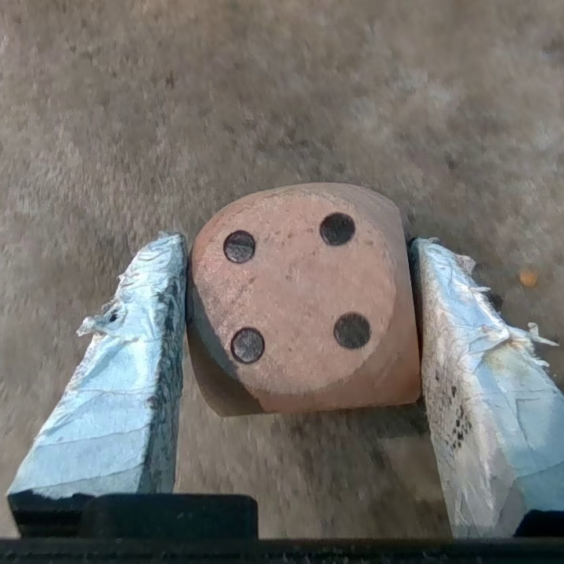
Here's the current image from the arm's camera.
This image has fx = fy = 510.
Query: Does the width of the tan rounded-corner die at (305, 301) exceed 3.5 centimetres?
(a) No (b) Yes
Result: b
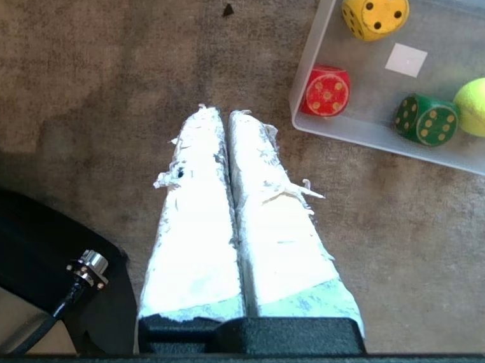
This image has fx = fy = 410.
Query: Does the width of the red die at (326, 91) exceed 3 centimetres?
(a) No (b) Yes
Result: b
